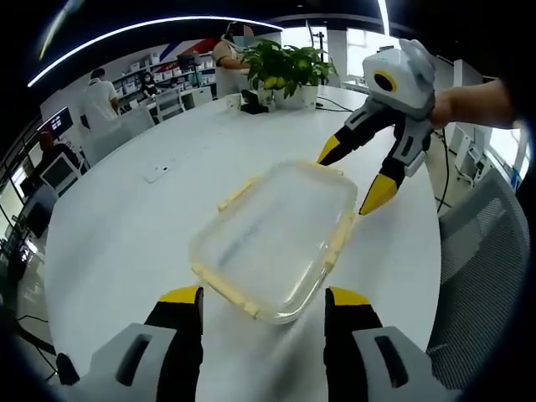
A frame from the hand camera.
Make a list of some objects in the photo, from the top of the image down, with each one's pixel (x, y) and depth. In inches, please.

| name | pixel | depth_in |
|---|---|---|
| green potted plant | [294, 74] | 21.2 |
| white paper cup | [265, 96] | 26.6 |
| white paper cup | [233, 100] | 25.5 |
| gray mesh office chair | [169, 105] | 88.6 |
| gray mesh office chair | [138, 120] | 28.4 |

